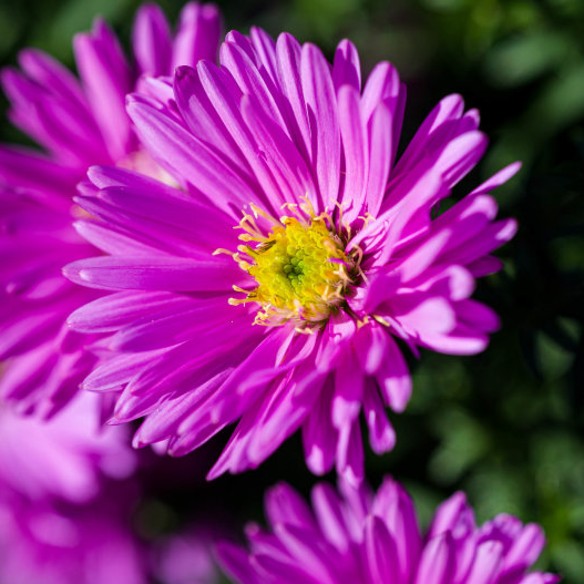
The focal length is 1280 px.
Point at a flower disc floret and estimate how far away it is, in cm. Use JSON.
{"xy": [295, 269], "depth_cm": 10.7}
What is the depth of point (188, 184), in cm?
10.2
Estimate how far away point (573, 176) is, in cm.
10.5
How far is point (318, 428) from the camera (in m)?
0.09
